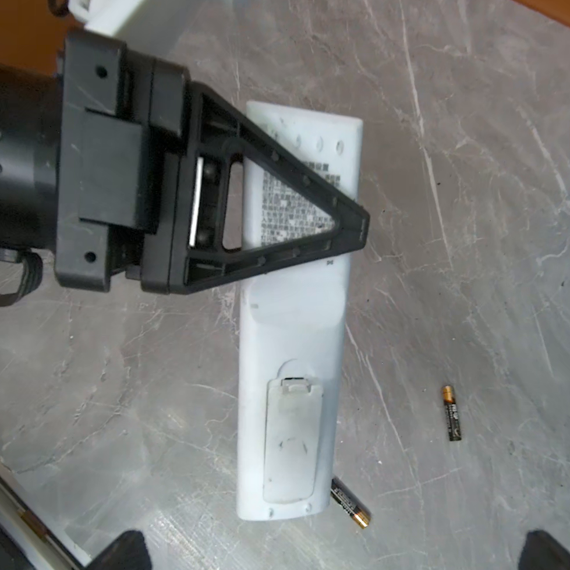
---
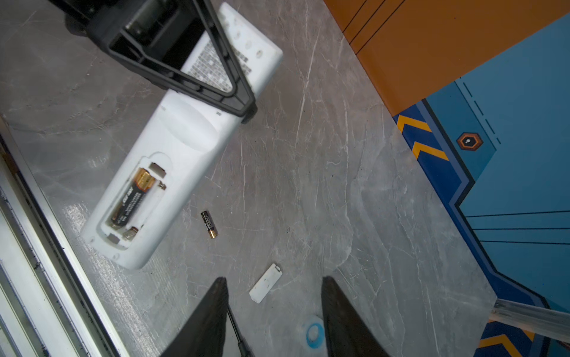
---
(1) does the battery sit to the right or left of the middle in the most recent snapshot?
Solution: left
